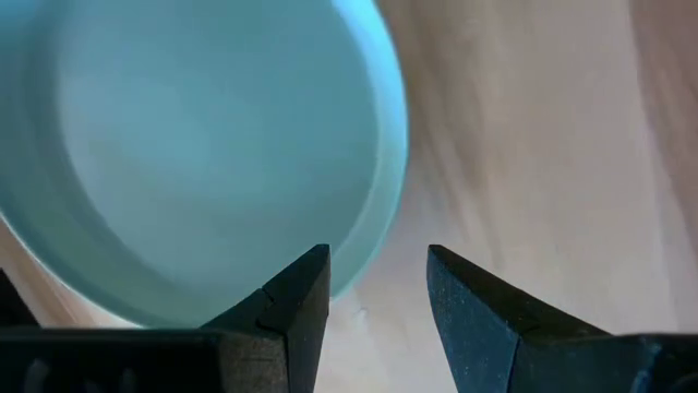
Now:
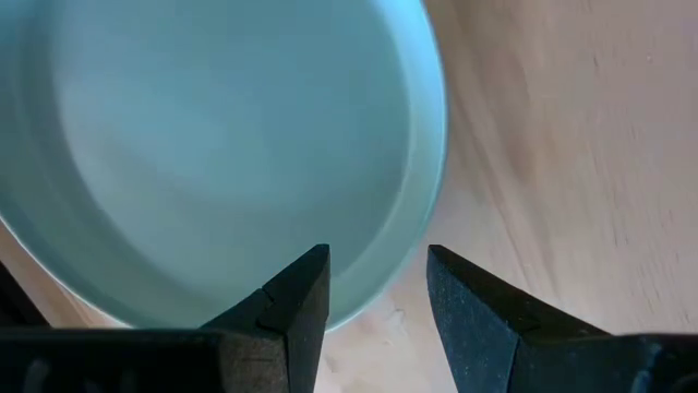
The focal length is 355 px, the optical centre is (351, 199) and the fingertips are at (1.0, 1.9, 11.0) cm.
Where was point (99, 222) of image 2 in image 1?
[93, 220]
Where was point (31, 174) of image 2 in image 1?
[31, 171]
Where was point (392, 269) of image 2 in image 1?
[356, 268]
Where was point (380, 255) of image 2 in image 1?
[347, 256]
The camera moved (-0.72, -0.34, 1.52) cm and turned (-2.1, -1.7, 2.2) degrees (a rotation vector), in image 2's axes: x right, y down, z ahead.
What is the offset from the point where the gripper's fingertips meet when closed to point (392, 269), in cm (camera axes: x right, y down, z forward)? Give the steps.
Match in image 1: (356, 268)
Lens distortion: small
With the camera's turn undone = (356, 268) rotated by (2.1, 1.7, -2.2) degrees = (369, 254)
Parallax in x = 369 - 392 = -23 px
Pixels from centre = 369 - 351 = 18 px
Depth = (focal length · move right - pixels from centre · move ahead) / parallax = (355 · (-0.72) - 18 · 1.52) / (-23) = (-255.6 - 27.36) / (-23) = -282.96 / (-23) = 12.3 cm
Right of the camera = (x - centre x) · depth / focal length = (392 - 351) · 12.3 / 355 = 1.4 cm
Down from the camera = (y - centre y) · depth / focal length = (269 - 199) · 12.3 / 355 = 2.4 cm
From the fingertips = (right, down, depth) - fingertips = (1.4, 2.4, 12.3) - (1.0, 1.9, 11.0) = (0.4, 0.5, 1.3) cm
Is that point where the fingertips would close? maybe
